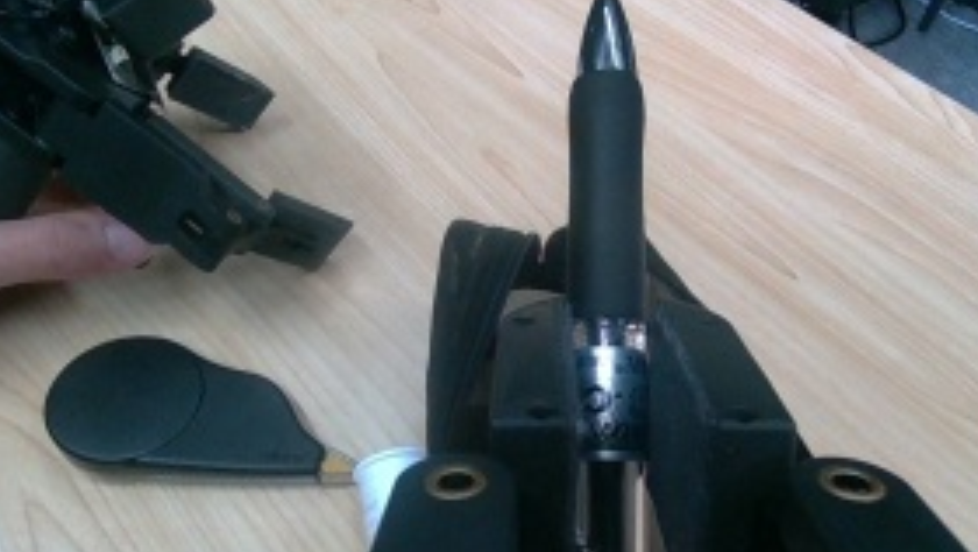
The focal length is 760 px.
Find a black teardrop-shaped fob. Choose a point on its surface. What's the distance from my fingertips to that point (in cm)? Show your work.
Where the fingertips would meet: pixel (592, 389), depth: about 11.2 cm
Black teardrop-shaped fob: pixel (151, 410), depth: about 24.1 cm
Ahead = object depth - fingertip depth = 24.1 - 11.2 = 12.9 cm
Right of the fingertips: about -13.0 cm
Down from the fingertips: about 1.6 cm
Distance = sqrt(ahead^2 + right^2 + down^2) = sqrt(12.9^2 + (-13.0)^2 + 1.6^2) = 18.4 cm
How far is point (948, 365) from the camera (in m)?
0.309
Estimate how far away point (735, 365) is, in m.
0.088
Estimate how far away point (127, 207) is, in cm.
23.4
